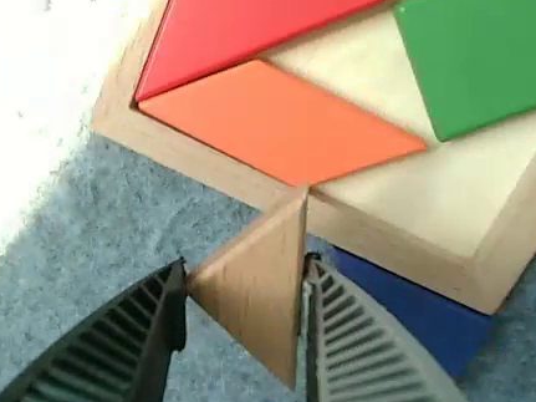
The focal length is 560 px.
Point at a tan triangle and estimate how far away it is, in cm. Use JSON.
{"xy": [259, 295], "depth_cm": 11.6}
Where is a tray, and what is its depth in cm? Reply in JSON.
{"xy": [203, 152], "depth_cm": 15.2}
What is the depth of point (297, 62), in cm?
14.7
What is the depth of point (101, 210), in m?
0.17
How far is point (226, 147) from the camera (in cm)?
15.0
